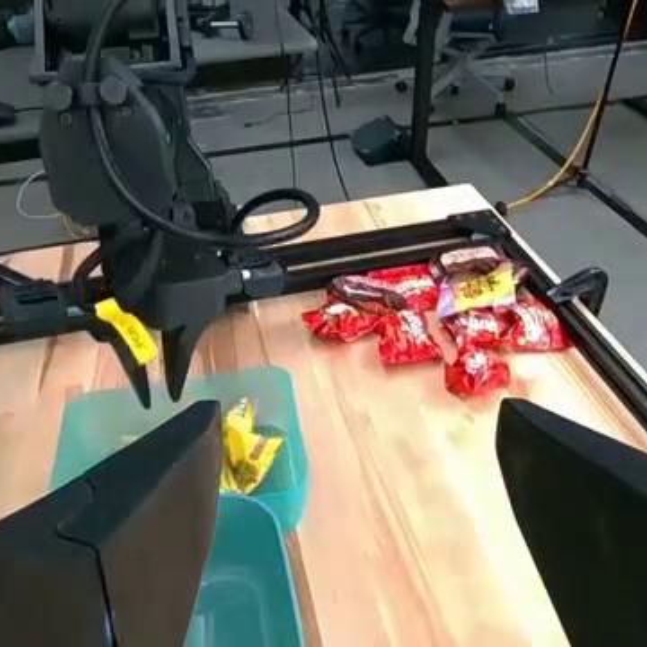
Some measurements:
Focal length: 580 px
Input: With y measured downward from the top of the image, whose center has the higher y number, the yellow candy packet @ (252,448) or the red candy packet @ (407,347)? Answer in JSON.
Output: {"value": "the yellow candy packet"}
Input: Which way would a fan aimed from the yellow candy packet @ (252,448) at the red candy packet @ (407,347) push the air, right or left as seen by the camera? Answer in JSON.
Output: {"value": "right"}
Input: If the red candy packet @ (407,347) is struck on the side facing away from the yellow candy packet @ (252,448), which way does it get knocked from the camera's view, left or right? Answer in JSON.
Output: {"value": "left"}
